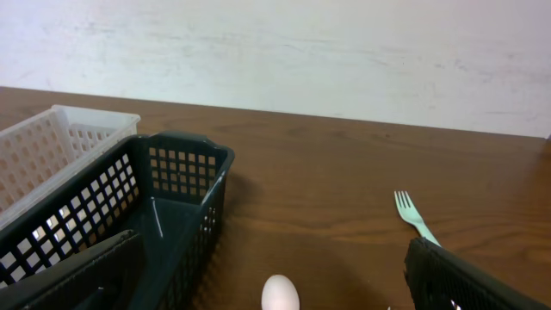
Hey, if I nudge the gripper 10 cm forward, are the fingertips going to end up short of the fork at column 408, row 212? Yep
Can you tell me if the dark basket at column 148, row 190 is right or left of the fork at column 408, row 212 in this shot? left
